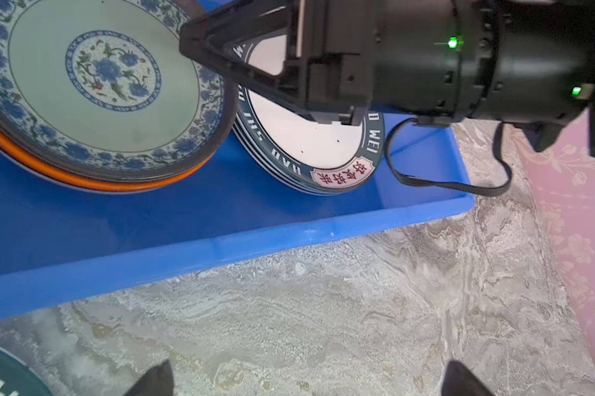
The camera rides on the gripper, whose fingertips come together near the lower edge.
Of the lettered plate at x=315, y=140 and the orange plate at x=106, y=186, the fingers are closer to the orange plate.
